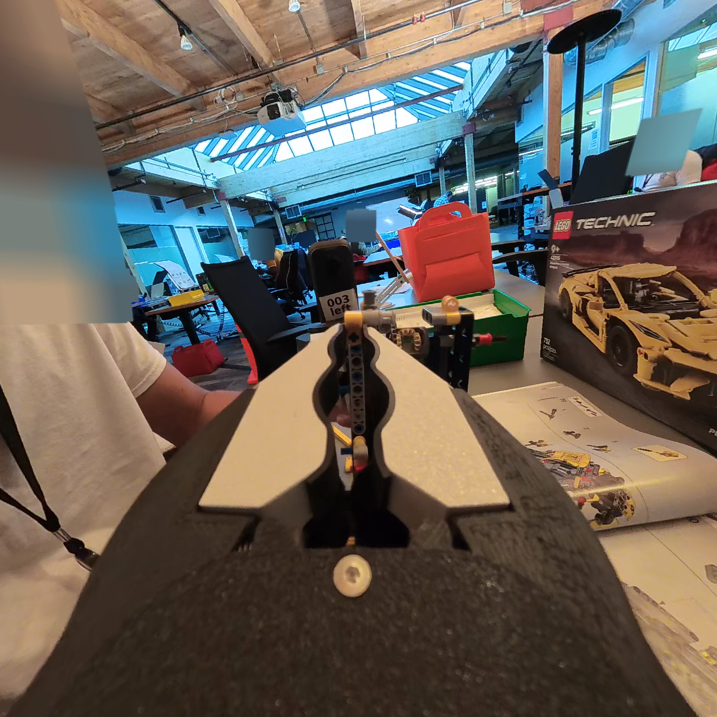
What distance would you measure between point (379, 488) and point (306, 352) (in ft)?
0.179

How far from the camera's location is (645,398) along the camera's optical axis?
39.6cm

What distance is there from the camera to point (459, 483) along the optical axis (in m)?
0.067

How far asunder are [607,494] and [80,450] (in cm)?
51.9

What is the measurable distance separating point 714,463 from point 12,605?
62.1cm

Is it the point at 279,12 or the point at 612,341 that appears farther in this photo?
the point at 279,12

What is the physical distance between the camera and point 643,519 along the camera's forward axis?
0.263 m

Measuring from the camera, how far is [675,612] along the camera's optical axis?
21.4 centimetres

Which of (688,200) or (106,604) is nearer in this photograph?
(106,604)

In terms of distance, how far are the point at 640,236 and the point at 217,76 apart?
19.458 feet

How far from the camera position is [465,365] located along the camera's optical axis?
17.6 centimetres

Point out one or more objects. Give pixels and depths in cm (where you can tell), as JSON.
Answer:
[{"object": "assembly", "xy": [449, 340], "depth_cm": 17.6}, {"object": "green tray", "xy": [505, 332]}, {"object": "build booklet", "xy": [589, 444], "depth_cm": 35.4}]

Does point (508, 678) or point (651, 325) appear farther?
point (651, 325)

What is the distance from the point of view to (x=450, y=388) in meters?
0.096

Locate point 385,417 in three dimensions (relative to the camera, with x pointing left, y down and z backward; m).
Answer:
(-0.007, 0.017, -0.085)

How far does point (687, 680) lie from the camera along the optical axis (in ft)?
0.605

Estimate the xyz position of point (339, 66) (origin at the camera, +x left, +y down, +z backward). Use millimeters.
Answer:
(261, -4011, -4348)

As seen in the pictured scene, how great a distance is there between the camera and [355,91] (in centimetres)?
451.8
